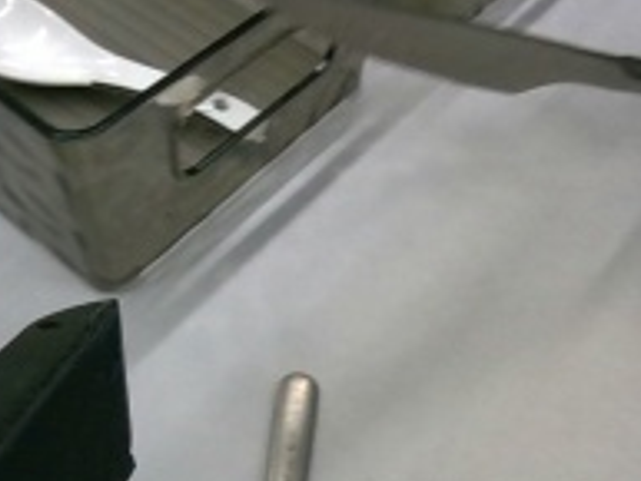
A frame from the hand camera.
* **deeper of pixel 366,326 and pixel 476,11:** pixel 476,11
* **less depth (pixel 11,419 vs pixel 310,101):** pixel 11,419
* **pixel 373,313 distance from viewpoint:** 25 cm
